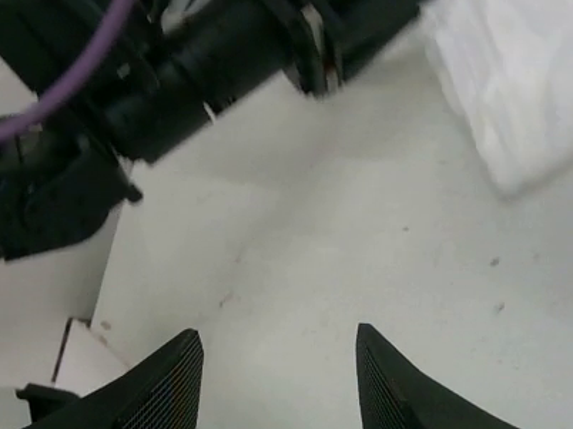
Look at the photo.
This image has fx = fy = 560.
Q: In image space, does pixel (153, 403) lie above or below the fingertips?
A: below
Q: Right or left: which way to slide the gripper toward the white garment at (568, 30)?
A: right
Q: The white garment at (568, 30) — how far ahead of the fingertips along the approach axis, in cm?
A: roughly 22 centimetres
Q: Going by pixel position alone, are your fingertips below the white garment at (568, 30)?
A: yes
